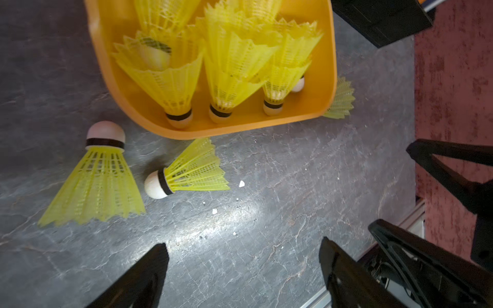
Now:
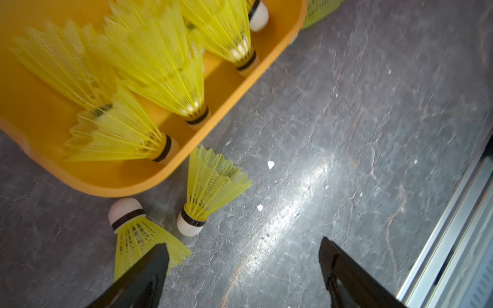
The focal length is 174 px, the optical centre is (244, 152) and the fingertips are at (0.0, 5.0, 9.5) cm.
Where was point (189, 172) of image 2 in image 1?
[188, 147]
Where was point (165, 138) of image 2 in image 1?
[189, 108]
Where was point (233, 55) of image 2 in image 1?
[271, 94]
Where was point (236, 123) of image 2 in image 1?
[237, 136]
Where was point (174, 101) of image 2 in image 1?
[217, 88]
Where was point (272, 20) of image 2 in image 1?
[301, 93]
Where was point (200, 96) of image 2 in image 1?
[237, 102]
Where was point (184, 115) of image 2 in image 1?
[213, 101]
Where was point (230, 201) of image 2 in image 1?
[197, 190]
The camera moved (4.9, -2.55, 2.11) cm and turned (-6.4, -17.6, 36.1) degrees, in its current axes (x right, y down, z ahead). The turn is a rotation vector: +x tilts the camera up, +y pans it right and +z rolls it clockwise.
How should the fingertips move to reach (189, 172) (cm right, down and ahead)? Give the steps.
In image 1: (188, 147)
Lens distortion: small
With the camera's turn undone = (188, 147) rotated by (6.4, 17.6, -36.1) degrees = (242, 146)
Parallax in x = 242 − 189 = 53 px
Pixels from centre = 242 − 244 = -2 px
Depth = (focal length × move right − pixels from centre × move ahead) ÷ parallax = (174 × 4.9 − (-2) × 2.11) ÷ 53 = (852.6 − (-4.22)) ÷ 53 = 856.82 ÷ 53 = 16.2 cm
Right of the camera = (x − centre x) × depth ÷ focal length = (189 − 244) × 16.2 ÷ 174 = -5.1 cm
Down from the camera = (y − centre y) × depth ÷ focal length = (172 − 152) × 16.2 ÷ 174 = 1.9 cm
From the fingertips = (right, down, depth) − fingertips = (-5.1, 1.9, 16.2) − (0.0, 5.0, 9.5) = (-5.1, -3.1, 6.7) cm
Would closing now pinch that exact spot? no
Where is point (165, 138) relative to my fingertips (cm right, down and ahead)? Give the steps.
In image 1: (189, 108)
Lens distortion: small
With the camera's turn undone = (189, 108) rotated by (6.4, 17.6, -36.1) degrees = (220, 115)
Parallax in x = 220 − 165 = 55 px
Pixels from centre = 220 − 244 = -24 px
Depth = (focal length × move right − pixels from centre × move ahead) ÷ parallax = (174 × 4.9 − (-24) × 2.11) ÷ 55 = (852.6 − (-50.64)) ÷ 55 = 903.24 ÷ 55 = 16.4 cm
Right of the camera = (x − centre x) × depth ÷ focal length = (165 − 244) × 16.4 ÷ 174 = -7.4 cm
Down from the camera = (y − centre y) × depth ÷ focal length = (138 − 152) × 16.4 ÷ 174 = -1.3 cm
From the fingertips = (right, down, depth) − fingertips = (-7.4, -1.3, 16.4) − (0.0, 5.0, 9.5) = (-7.4, -6.3, 6.9) cm
Would closing now pinch that exact spot? no
